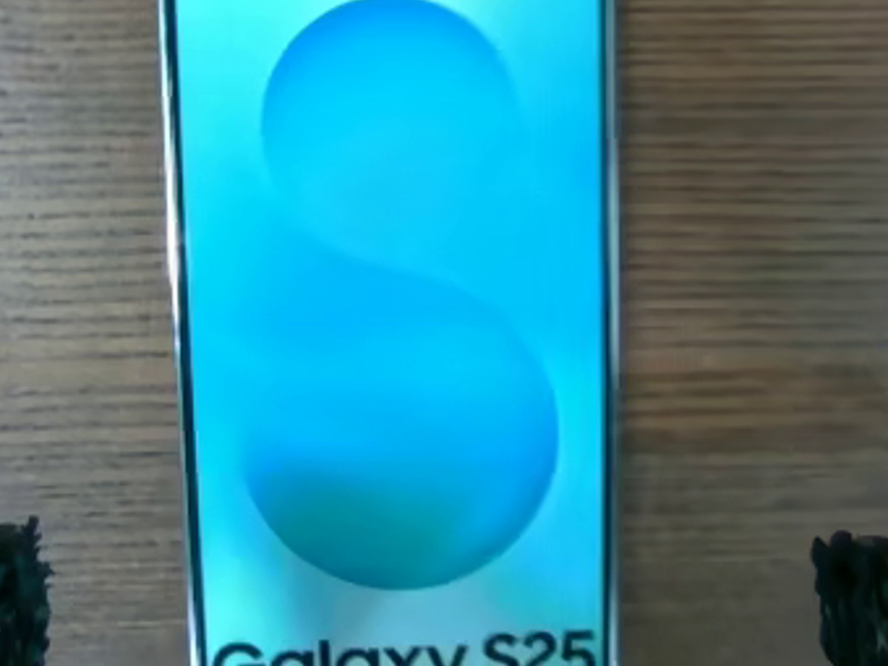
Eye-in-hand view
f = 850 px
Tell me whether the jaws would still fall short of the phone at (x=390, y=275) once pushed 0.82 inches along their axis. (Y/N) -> Y
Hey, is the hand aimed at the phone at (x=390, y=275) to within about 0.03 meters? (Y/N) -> Y
